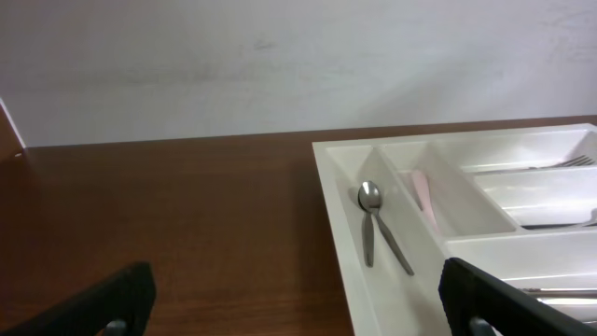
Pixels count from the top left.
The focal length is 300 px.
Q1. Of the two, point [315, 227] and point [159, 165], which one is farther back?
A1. Point [159, 165]

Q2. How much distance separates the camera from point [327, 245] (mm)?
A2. About 339 mm

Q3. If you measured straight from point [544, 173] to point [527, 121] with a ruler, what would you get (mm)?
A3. About 319 mm

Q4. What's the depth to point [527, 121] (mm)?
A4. About 614 mm

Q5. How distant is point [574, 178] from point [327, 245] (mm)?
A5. About 315 mm

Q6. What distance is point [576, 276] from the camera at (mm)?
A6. About 284 mm

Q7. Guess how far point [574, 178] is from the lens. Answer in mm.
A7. About 367 mm

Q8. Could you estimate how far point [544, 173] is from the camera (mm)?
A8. About 364 mm

